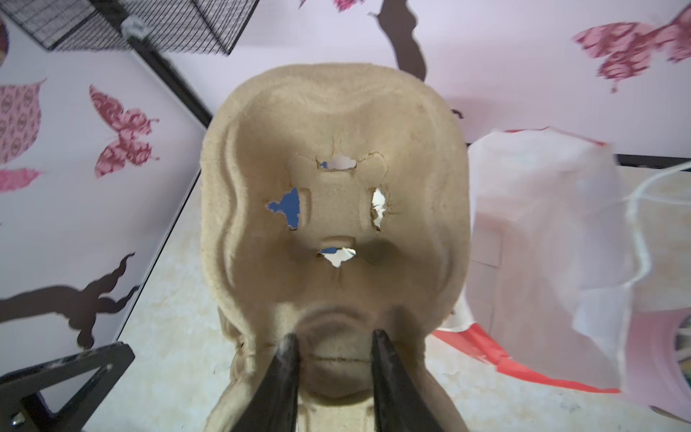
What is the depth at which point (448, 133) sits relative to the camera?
0.098m

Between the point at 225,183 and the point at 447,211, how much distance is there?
0.090 metres

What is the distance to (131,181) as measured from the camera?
59.0 centimetres

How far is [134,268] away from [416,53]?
80.6cm

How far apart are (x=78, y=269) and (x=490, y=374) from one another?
0.818 metres

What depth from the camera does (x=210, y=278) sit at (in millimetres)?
95

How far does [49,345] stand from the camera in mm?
491

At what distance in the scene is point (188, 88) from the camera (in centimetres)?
66.5

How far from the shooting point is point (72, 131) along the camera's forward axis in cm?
47.8

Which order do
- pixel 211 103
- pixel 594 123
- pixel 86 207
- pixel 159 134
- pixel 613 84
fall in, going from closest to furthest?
pixel 613 84
pixel 594 123
pixel 86 207
pixel 159 134
pixel 211 103

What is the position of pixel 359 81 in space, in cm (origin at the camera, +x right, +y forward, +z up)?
(1.0, 10.1, 4.8)

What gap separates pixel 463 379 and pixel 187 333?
1.756 ft

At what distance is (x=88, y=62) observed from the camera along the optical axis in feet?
1.594

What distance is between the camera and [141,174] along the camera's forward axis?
608 mm

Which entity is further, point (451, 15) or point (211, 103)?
point (211, 103)

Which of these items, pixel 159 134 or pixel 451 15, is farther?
pixel 159 134

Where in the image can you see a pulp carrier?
(333, 194)

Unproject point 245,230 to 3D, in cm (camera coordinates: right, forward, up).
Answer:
(-3.8, 10.2, -1.0)
